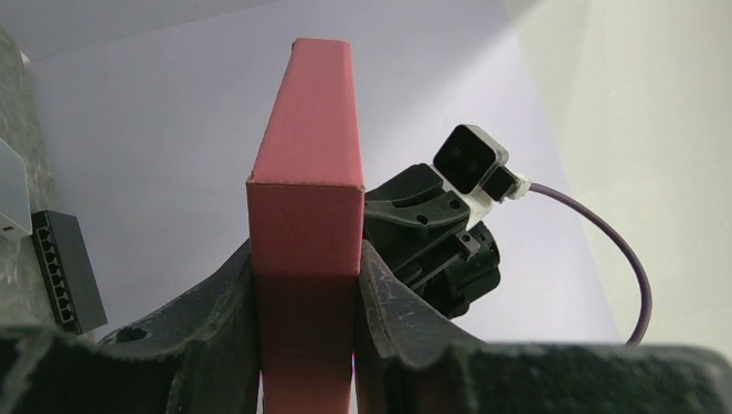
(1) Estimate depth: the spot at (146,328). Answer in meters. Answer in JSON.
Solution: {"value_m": 0.076}
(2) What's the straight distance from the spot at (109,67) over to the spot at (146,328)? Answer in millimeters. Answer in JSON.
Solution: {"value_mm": 847}
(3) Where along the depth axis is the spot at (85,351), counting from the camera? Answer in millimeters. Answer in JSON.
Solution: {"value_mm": 38}
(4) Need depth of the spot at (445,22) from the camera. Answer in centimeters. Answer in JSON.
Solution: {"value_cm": 93.2}
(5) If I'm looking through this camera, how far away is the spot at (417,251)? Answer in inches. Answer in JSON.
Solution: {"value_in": 12.5}
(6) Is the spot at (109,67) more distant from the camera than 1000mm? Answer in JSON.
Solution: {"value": false}
